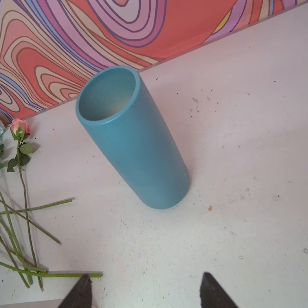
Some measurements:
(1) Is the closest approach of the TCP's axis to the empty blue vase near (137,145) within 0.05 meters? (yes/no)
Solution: yes
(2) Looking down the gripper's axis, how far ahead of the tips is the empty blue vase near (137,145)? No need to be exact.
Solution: 5 inches
